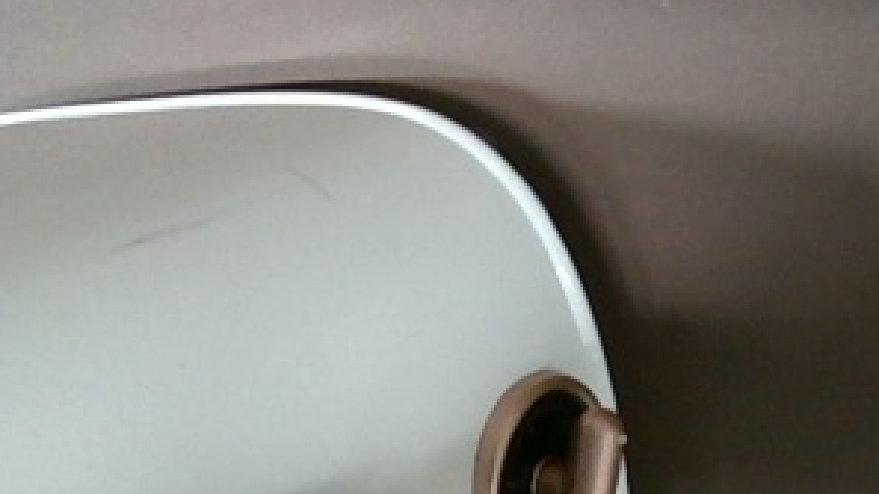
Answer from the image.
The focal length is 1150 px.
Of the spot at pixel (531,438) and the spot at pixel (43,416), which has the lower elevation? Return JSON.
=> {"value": "spot at pixel (531,438)"}
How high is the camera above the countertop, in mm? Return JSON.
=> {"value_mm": 186}
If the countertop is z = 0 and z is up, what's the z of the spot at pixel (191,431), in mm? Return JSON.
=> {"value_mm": 101}
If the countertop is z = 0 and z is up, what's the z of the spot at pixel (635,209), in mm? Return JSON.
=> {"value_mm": 0}
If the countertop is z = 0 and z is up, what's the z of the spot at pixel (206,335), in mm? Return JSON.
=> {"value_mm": 89}
